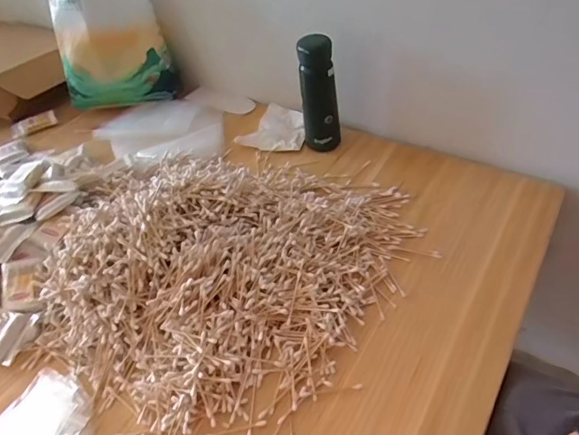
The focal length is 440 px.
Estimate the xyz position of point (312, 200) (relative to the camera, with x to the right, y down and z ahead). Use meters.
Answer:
(0.033, -0.024, 0.617)

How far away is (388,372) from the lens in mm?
486

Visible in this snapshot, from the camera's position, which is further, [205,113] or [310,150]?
[205,113]

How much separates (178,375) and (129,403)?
68mm

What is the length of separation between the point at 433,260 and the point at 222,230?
0.282 m

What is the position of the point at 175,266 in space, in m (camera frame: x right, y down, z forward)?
(-0.141, 0.061, 0.550)

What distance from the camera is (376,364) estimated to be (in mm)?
493

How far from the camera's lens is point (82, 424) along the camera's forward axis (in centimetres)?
46.6

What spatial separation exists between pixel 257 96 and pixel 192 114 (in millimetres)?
126

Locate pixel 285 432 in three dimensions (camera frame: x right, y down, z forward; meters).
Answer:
(-0.003, 0.226, 0.460)

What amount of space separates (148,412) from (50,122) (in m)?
0.661

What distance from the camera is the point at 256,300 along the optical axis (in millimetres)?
539

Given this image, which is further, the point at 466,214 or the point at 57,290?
the point at 466,214

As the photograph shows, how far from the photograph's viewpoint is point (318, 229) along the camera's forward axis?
59.1 cm

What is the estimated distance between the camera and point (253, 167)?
0.731 metres

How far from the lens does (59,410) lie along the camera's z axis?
1.594 ft

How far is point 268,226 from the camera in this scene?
590 millimetres

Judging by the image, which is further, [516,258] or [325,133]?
[325,133]

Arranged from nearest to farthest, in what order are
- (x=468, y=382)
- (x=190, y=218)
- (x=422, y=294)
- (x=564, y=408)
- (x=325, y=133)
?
(x=564, y=408) < (x=468, y=382) < (x=422, y=294) < (x=190, y=218) < (x=325, y=133)

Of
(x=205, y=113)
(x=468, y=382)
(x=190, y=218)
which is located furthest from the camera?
(x=205, y=113)

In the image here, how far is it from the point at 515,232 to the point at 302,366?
340 millimetres

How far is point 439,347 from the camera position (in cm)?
49.6

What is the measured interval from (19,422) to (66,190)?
0.300m
